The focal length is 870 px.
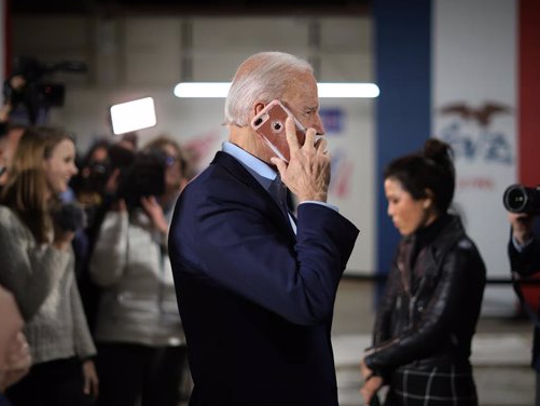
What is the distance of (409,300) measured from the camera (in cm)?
300

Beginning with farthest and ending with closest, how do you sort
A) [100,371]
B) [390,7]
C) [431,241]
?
[390,7] → [100,371] → [431,241]

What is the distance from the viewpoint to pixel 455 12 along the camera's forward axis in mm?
7095

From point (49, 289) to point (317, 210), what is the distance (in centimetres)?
186

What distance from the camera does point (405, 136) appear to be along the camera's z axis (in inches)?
278

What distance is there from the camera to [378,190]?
6708mm

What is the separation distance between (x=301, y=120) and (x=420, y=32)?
18.1 ft

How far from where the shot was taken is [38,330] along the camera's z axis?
323 centimetres

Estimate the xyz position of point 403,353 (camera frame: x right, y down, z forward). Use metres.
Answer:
(0.44, 0.50, 2.89)

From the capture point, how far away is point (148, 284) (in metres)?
3.77

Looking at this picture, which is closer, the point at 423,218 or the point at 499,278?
the point at 423,218

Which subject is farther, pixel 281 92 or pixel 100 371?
pixel 100 371

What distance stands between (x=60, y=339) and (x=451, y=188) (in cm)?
156

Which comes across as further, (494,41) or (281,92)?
(494,41)

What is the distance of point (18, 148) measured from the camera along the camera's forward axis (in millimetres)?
3462

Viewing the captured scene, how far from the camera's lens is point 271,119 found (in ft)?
5.81

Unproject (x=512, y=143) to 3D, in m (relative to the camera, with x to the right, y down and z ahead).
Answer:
(1.98, -0.49, 7.13)

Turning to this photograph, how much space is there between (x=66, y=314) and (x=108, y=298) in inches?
16.6

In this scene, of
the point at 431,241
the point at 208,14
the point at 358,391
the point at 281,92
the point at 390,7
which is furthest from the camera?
the point at 208,14

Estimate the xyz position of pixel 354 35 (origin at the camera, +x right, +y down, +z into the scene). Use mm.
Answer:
(1160, -2312, 12038)

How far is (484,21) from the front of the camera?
7.12m

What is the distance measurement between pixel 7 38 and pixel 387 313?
4.64 meters

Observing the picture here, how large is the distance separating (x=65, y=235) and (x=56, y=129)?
50cm
